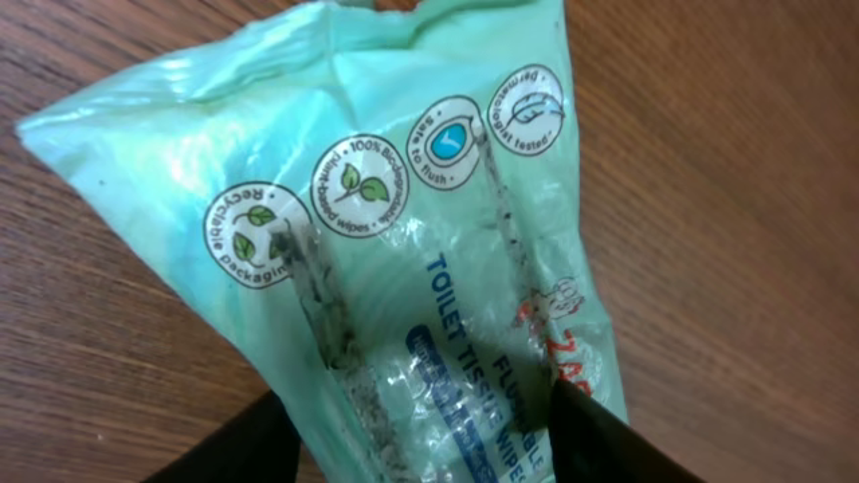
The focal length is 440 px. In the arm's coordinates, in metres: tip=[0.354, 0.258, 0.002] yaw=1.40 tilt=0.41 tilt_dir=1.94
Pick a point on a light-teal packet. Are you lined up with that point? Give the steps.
Light-teal packet: pixel (324, 161)
Going straight down, the gripper lands at: (424, 399)
Error right in the image ~ -0.020 m
Error up in the image ~ 0.052 m
Image right, in the arm's axes = (cos(yaw), sin(yaw)) = (cos(1.40), sin(1.40)) = (0.170, 0.985)
Image up, in the arm's axes = (-sin(yaw), cos(yaw)) = (-0.985, 0.170)
Move = error right * image right + error up * image up = -0.020 * (0.170, 0.985) + 0.052 * (-0.985, 0.170) = (-0.055, -0.011) m
Target = tip + move = (0.354, 0.258) + (-0.055, -0.011) = (0.299, 0.247) m
Distance to move = sqrt((-0.055)**2 + (-0.011)**2) = 0.056 m
Lined up (within 0.02 m)? 0.056 >= 0.02, so no
